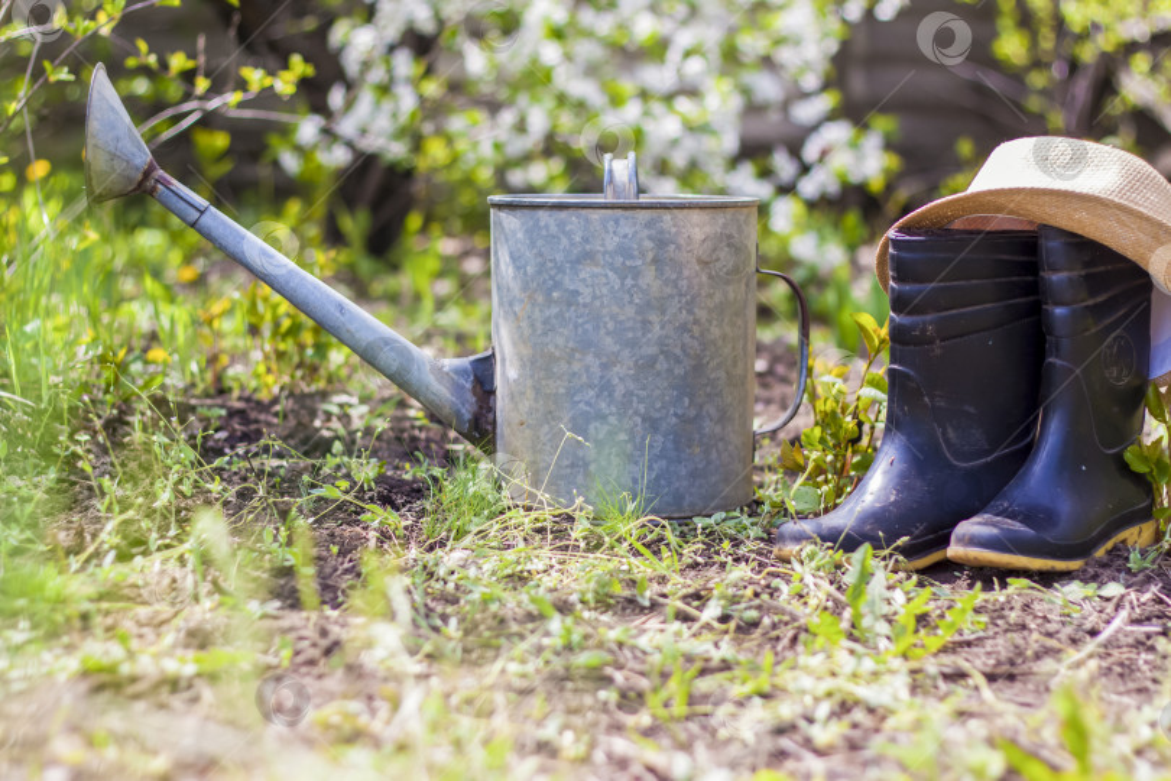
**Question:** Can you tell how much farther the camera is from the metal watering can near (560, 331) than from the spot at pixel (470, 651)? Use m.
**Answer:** 0.22

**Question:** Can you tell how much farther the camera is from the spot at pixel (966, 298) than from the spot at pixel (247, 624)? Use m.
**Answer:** 0.17

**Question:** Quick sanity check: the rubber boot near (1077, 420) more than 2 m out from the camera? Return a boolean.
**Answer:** false

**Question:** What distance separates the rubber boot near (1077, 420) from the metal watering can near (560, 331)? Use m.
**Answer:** 0.42

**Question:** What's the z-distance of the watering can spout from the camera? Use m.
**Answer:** 1.34

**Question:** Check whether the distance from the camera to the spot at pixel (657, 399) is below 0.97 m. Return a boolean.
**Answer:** false

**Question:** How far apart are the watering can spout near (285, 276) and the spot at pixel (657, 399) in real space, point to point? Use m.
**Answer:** 0.33

